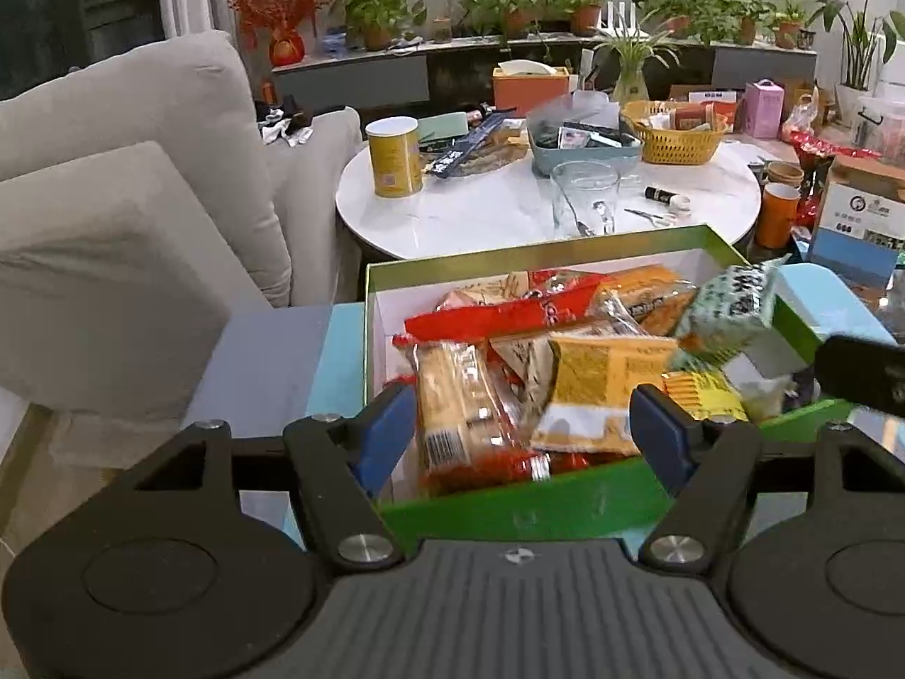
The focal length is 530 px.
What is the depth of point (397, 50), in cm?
206.1
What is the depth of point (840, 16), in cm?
229.3
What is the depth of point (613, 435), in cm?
23.9
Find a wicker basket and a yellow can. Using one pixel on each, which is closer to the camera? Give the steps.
Wicker basket: at (667, 147), depth ≈ 90.4 cm
Yellow can: at (395, 157), depth ≈ 81.3 cm
Compare the depths: 81.3 < 90.4
Closer to the camera: yellow can
